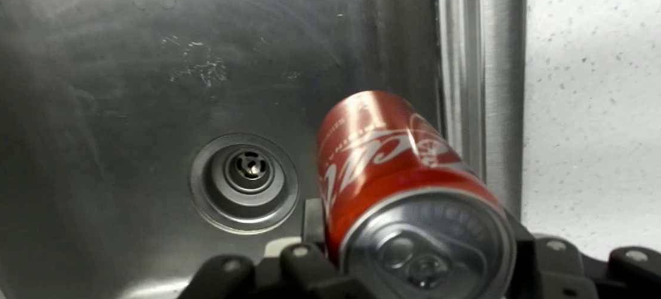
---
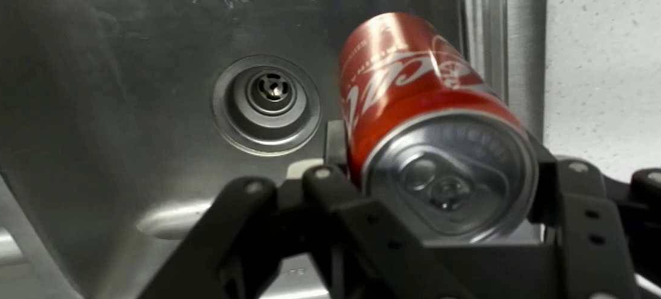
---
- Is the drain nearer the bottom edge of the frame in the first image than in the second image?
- yes
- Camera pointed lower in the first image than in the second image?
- no
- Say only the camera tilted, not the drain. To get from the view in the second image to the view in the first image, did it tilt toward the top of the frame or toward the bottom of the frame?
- toward the top of the frame
